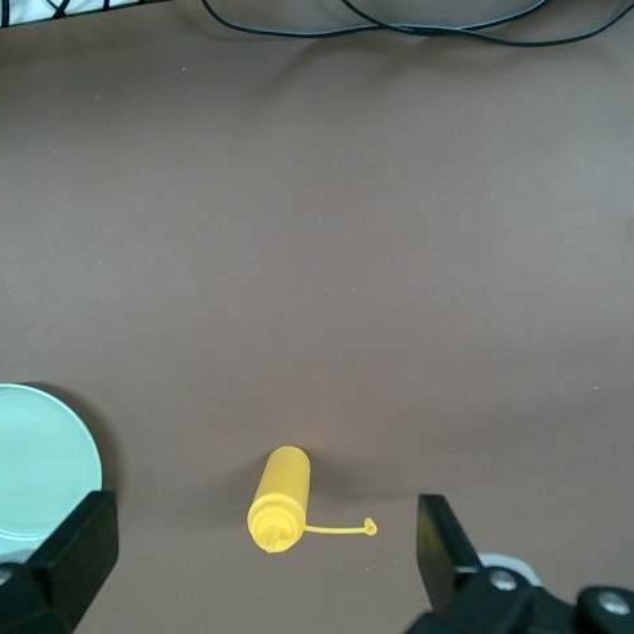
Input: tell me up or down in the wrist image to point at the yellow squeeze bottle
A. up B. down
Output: B
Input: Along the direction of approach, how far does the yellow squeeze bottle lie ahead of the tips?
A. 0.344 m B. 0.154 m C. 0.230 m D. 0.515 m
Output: C
